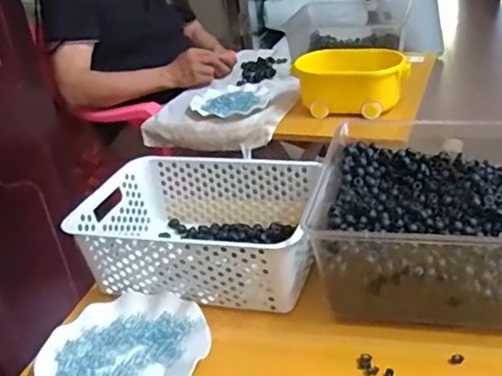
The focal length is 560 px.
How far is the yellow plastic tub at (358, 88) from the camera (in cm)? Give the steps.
Opposite edges: (291, 73), (410, 73)
Real size ≈ 26.1 cm
Apparent size = 410 - 291 = 119 px
Distance = focal length · real size / apparent size = 560 · 26.1 / 119 = 122.8 cm
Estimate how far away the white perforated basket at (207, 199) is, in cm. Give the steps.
Opposite edges: (61, 224), (311, 246)
Real size ≈ 34.3 cm
Apparent size = √((311 - 61)² + (246 - 224)²) = 251 px
Distance = focal length · real size / apparent size = 560 · 34.3 / 251 = 76.5 cm
